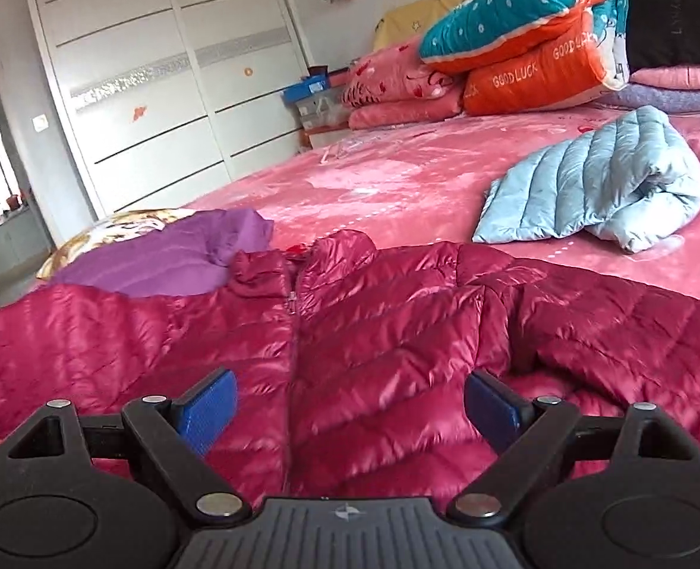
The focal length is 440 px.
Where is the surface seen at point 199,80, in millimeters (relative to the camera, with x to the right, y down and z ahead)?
(-897, -1205, 2371)

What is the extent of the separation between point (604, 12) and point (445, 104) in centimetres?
61.4

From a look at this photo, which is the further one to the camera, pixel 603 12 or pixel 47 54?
pixel 47 54

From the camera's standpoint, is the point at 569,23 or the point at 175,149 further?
the point at 175,149

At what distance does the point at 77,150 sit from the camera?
209.5 cm

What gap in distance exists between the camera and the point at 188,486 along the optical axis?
63 millimetres

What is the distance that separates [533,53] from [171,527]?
1159 mm

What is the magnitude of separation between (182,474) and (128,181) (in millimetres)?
2625

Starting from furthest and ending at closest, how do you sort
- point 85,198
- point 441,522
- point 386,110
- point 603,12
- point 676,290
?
1. point 85,198
2. point 386,110
3. point 603,12
4. point 676,290
5. point 441,522

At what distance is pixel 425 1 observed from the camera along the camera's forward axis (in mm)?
1679

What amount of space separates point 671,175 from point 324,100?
230.2cm

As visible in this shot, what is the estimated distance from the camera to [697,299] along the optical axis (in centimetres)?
22.6

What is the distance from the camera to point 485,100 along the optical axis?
1.148m

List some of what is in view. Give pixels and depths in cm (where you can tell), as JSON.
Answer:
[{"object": "wardrobe", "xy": [150, 59], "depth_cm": 218.0}, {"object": "folded light blue jacket", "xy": [596, 189], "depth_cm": 33.6}, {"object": "purple jacket", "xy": [168, 255]}, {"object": "pink bed", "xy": [376, 172]}]

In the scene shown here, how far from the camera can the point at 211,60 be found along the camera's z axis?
7.784 feet

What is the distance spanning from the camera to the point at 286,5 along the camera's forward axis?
2483mm

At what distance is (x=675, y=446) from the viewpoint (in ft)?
0.212

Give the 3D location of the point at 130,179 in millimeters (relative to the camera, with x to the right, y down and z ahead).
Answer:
(-1255, -593, 2302)
